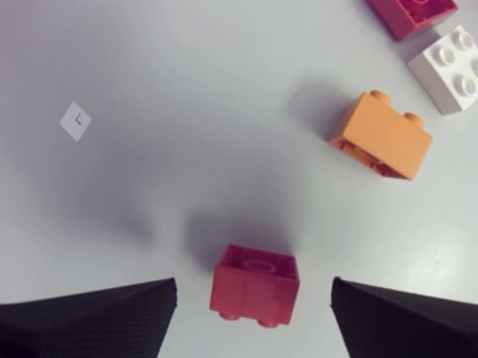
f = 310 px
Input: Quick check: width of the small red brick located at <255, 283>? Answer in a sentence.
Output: The small red brick located at <255, 283> is roughly 3.1 centimeters across.
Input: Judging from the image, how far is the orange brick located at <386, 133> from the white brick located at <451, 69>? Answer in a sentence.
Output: The 3D distance between the orange brick located at <386, 133> and the white brick located at <451, 69> comes to 5.3 centimeters.
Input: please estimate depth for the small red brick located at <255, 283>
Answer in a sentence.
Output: The distance from the camera to the small red brick located at <255, 283> comes out to 10.8 centimeters.
